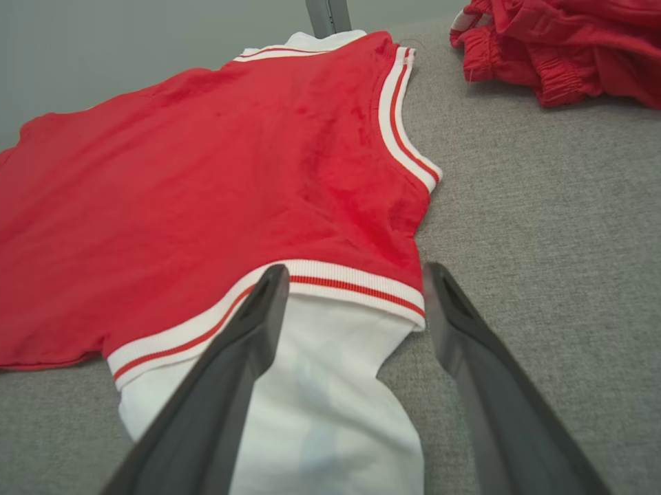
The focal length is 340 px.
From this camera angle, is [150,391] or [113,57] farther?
[113,57]

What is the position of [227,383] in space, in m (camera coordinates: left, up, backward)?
(0.021, -0.028, -0.069)

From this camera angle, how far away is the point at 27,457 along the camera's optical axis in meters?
0.150

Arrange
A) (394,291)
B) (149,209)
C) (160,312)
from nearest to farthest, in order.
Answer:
(394,291) < (160,312) < (149,209)

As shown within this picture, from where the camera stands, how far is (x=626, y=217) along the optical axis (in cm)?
14.3

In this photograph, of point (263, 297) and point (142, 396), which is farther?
point (142, 396)

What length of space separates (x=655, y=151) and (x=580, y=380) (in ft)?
0.422

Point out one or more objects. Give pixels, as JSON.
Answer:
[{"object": "white sleeve", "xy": [315, 399]}]

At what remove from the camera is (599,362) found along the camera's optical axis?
4.66 inches

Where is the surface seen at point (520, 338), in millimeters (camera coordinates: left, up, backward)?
(-74, -35, -128)

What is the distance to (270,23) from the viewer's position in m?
0.594

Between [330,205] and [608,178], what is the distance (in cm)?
13.6

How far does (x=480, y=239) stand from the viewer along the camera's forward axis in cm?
15.3

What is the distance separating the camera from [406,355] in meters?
0.135

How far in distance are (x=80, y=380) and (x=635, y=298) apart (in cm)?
24.8

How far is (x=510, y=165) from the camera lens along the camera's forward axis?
0.570 ft

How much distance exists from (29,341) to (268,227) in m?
0.141

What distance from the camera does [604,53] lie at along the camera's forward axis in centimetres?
16.5
